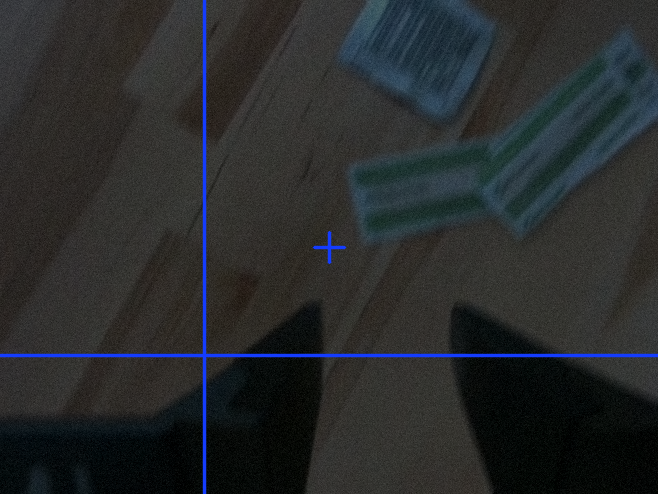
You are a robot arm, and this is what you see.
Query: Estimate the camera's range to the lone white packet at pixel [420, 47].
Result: 19.1 cm
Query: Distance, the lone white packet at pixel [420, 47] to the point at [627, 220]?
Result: 12.5 cm
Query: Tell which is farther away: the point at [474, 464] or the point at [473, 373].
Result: The point at [474, 464]
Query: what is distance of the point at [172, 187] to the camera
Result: 18.4 cm
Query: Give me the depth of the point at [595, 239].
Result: 19.9 cm
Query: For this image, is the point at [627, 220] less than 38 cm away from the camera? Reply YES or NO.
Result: YES
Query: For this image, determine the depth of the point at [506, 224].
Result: 19.5 cm
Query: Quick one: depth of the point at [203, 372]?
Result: 18.5 cm
